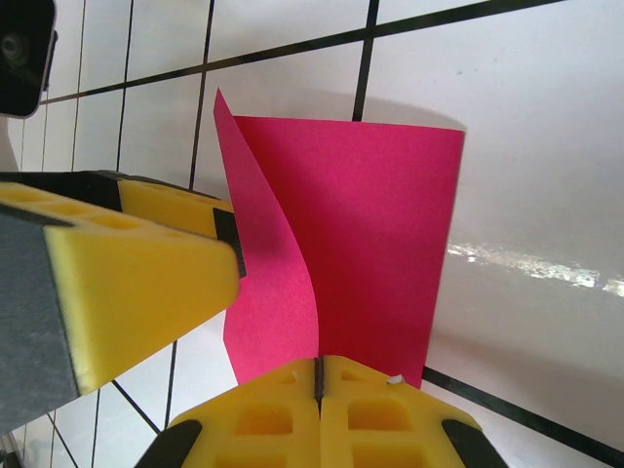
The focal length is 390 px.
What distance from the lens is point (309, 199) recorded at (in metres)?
0.130

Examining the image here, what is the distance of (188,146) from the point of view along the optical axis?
19.9 cm

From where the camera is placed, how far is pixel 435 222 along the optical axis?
0.106 metres

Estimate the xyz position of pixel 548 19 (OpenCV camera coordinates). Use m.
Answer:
(0.056, -0.052, 0.090)

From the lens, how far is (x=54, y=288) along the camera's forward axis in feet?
0.243

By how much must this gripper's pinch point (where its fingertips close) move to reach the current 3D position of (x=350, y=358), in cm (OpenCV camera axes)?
(1.0, 0.4, 2.9)

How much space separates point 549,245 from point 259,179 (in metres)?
0.084

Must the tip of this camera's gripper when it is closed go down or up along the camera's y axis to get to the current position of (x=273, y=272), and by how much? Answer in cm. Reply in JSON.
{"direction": "up", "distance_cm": 2.3}

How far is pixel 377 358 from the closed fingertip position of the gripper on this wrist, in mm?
30

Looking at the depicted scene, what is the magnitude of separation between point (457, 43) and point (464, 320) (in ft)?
0.247

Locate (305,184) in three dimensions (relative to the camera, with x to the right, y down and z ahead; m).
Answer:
(-0.002, -0.018, 0.131)

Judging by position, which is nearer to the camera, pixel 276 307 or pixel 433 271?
pixel 433 271

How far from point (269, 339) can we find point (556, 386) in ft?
0.275

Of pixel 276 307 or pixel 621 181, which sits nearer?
pixel 621 181

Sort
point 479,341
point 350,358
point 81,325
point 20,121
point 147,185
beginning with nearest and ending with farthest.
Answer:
point 81,325 < point 479,341 < point 350,358 < point 147,185 < point 20,121

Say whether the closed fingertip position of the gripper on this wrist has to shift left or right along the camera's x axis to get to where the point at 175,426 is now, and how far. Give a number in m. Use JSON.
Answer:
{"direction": "left", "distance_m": 0.024}

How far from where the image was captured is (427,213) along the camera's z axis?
0.352 feet

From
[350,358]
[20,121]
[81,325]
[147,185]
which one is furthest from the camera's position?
[20,121]

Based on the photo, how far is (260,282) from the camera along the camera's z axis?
5.08 inches

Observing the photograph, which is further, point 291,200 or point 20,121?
point 20,121

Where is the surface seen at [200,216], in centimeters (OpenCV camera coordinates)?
(-4.0, -0.8, 13.8)

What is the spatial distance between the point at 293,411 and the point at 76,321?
1.83 inches

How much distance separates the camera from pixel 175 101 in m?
0.209

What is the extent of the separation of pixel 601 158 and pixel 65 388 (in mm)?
123

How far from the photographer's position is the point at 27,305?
7.5cm

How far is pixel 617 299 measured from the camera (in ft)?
0.265
